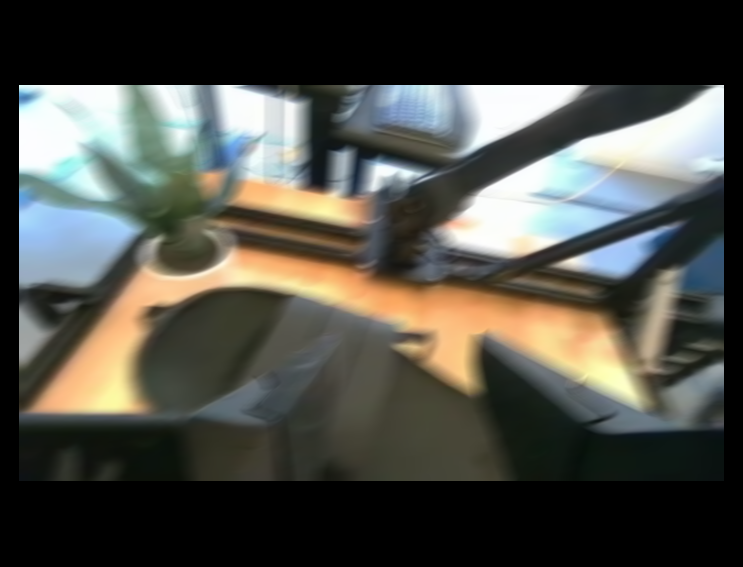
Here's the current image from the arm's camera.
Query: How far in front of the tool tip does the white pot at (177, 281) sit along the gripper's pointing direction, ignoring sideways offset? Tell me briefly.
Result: 28.1 cm more.
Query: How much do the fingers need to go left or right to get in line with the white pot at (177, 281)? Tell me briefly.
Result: I'd say 23.4 cm left.
